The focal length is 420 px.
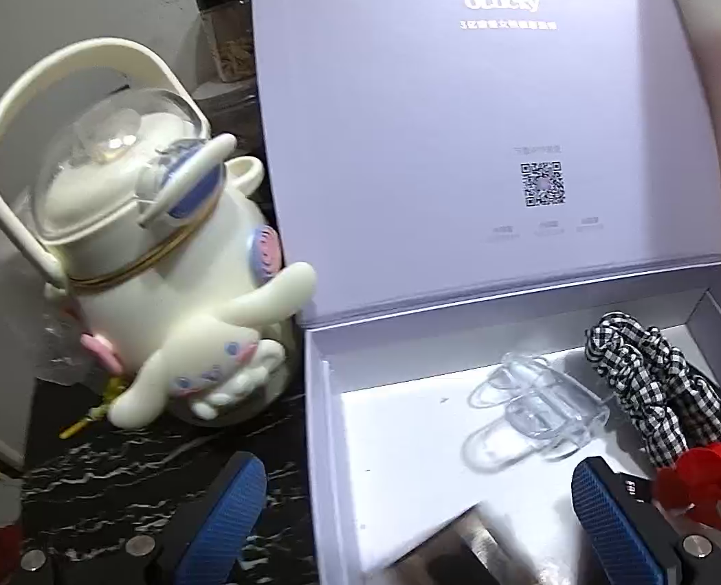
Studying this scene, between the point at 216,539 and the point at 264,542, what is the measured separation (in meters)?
0.12

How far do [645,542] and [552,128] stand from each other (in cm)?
16.1

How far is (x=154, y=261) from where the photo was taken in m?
0.13

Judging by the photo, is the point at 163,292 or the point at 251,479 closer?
the point at 251,479

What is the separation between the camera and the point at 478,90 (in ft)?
0.53

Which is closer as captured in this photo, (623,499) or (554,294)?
(623,499)

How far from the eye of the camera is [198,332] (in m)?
0.14

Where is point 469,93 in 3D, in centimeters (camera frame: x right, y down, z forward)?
(4.3, -8.6, 16.1)

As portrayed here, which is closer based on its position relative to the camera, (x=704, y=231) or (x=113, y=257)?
(x=113, y=257)

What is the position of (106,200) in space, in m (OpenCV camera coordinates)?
(-0.084, -0.032, 0.119)

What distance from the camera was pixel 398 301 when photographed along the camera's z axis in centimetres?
17.6

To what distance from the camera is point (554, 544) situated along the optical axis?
14.5cm

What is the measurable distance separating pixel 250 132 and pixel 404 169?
7.13 inches

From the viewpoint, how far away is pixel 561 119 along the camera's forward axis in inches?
6.27

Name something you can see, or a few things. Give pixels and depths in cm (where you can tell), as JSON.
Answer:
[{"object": "jar", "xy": [228, 38], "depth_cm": 27.4}, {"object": "small red fan", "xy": [706, 491], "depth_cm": 11.9}, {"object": "cream cartoon-dog kettle bottle", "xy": [163, 261], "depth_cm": 13.7}, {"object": "clear hair clip", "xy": [530, 419]}, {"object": "black-and-white checked scrunchie", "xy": [658, 385], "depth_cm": 15.0}, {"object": "open lilac-white gift box", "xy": [329, 481], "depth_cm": 14.9}]

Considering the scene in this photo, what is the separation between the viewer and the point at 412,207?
16.9 centimetres

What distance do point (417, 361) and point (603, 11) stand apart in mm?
204

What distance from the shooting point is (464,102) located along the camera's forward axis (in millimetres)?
161
